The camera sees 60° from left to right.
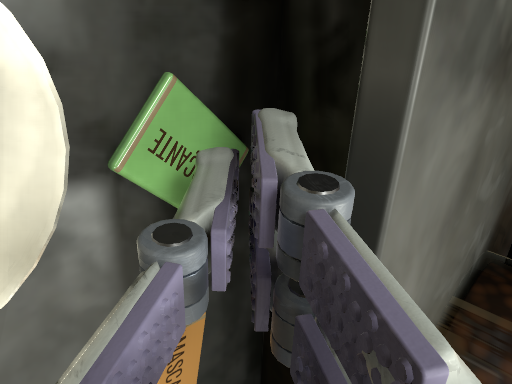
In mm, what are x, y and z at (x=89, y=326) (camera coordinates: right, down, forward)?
(-65, 52, 172)

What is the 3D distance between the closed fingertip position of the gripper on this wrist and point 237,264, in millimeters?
111

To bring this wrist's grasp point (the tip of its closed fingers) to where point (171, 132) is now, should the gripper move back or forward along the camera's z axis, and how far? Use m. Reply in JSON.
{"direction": "forward", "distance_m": 0.032}

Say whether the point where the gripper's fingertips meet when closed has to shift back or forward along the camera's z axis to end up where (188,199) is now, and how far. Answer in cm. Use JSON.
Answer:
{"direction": "back", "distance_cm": 2.0}

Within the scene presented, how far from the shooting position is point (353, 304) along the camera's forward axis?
0.212ft

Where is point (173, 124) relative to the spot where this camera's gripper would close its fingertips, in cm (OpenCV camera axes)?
(-2.7, -2.7, 3.2)

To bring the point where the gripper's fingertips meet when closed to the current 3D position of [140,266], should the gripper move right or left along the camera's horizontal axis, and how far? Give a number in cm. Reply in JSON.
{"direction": "left", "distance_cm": 2.1}

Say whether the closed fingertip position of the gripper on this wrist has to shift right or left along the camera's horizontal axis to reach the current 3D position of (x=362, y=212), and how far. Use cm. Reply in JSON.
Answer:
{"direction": "right", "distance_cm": 3.1}

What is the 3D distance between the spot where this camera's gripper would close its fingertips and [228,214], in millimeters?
26

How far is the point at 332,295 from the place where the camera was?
73 mm

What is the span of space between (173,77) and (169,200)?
4.8cm

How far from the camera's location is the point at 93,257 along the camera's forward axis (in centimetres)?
16.2

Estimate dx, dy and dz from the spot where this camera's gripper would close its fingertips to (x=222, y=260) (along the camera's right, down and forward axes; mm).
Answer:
(-4, 14, -28)

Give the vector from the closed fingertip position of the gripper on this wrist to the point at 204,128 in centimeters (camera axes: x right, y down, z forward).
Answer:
(-1.7, -2.7, 4.4)

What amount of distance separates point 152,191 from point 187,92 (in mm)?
39

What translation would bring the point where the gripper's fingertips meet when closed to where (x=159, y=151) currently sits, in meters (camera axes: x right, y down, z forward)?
(-0.032, -0.017, 0.031)

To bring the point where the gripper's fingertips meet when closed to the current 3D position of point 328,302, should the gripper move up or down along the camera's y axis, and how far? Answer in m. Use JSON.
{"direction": "down", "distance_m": 0.017}

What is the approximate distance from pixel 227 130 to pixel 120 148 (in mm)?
50

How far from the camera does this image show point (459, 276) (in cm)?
21.6

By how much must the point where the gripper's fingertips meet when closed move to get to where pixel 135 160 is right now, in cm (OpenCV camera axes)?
(-3.9, -1.3, 2.4)
